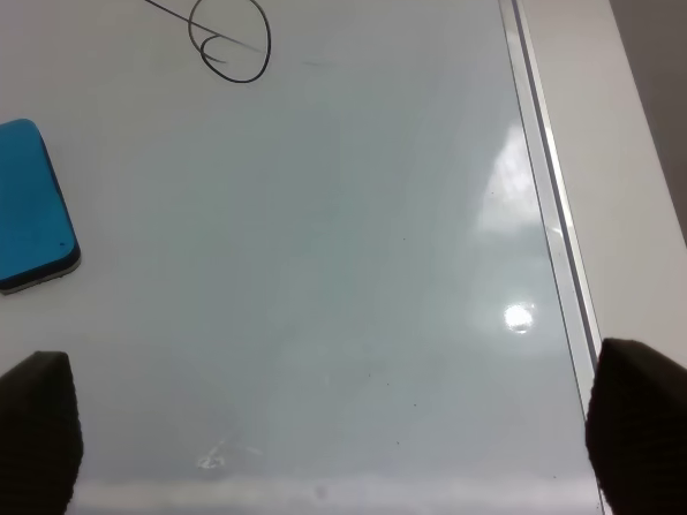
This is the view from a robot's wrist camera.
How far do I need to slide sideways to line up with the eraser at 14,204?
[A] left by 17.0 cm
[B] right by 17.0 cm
[A]
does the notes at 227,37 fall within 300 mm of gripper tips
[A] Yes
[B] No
[B]
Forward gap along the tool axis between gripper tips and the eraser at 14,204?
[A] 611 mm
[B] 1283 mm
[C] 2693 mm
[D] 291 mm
[D]
